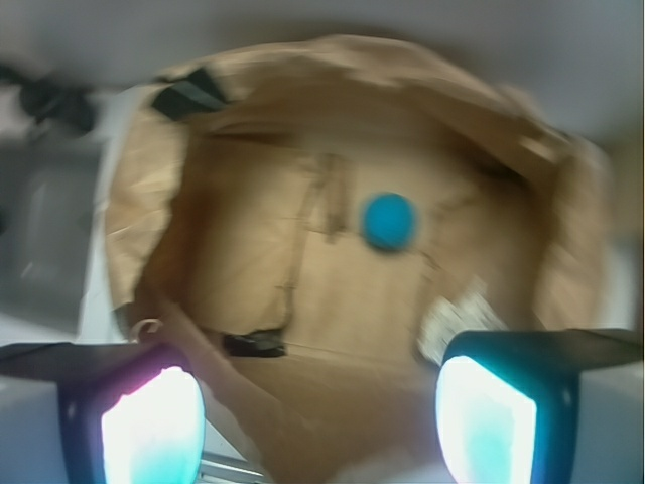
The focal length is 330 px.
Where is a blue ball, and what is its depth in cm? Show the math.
Position in the image: (389, 222)
Endpoints: (388, 193), (388, 250)
Size in the image = 250 - 193 = 57 px
Real size ~ 4.1 cm
Distance from the camera = focal length * real size / size in the image = 330 * 4.1 / 57 = 23.7 cm
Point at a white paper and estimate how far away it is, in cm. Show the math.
Position in the image: (453, 319)
Endpoints: (417, 344), (489, 305)
Size in the image = sqrt((489 - 417)**2 + (344 - 305)**2) = 82 px
Real size ~ 6.3 cm
Distance from the camera = focal length * real size / size in the image = 330 * 6.3 / 82 = 25.4 cm
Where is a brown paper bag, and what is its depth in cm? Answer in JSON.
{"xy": [151, 211], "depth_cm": 16.4}
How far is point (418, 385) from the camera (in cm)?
24.9
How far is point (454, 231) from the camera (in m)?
0.253
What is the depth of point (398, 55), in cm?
17.1
